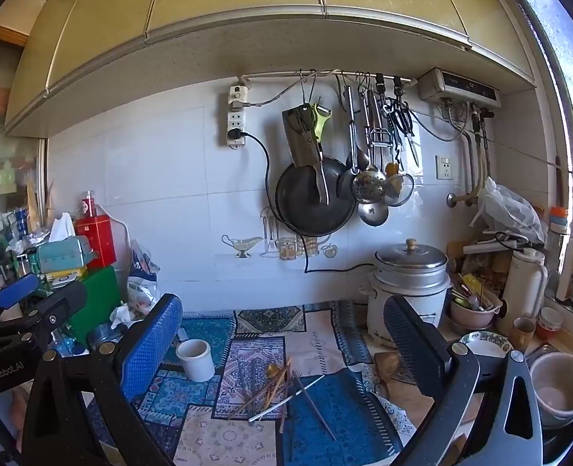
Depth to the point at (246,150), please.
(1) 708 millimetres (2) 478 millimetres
(1)
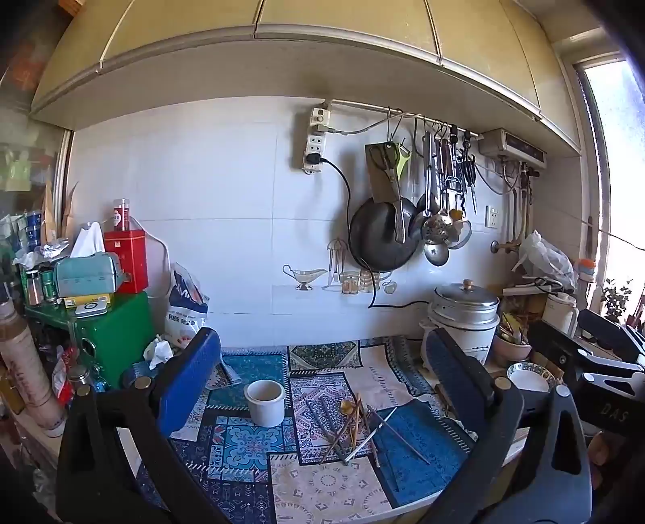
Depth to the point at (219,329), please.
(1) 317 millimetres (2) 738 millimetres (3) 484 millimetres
(2)
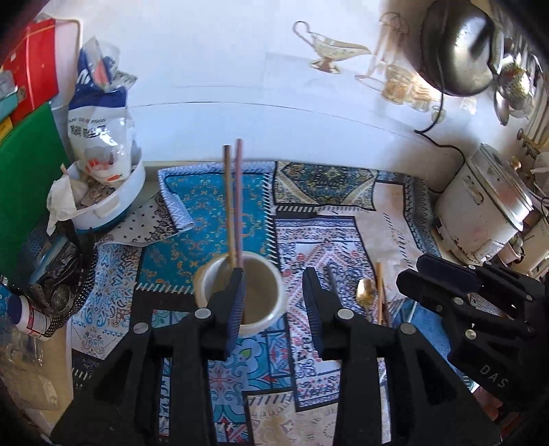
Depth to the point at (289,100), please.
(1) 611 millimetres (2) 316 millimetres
(2)
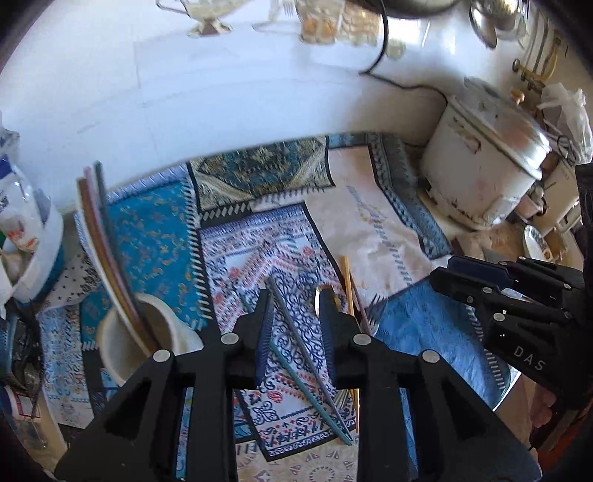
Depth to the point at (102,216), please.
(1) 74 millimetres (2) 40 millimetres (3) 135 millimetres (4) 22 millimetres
(3)
